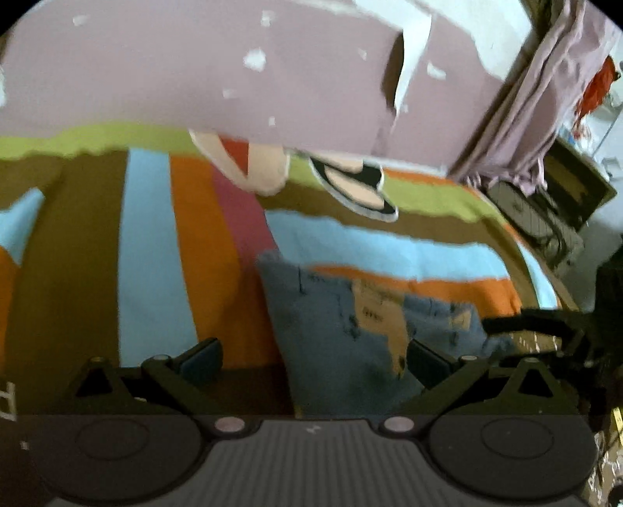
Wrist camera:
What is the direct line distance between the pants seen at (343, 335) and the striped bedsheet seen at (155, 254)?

My estimate is 13.7cm.

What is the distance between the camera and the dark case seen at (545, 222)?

The dark case seen at (545, 222) sits about 56.8cm away.

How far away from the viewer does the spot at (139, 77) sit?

22.5cm or so.

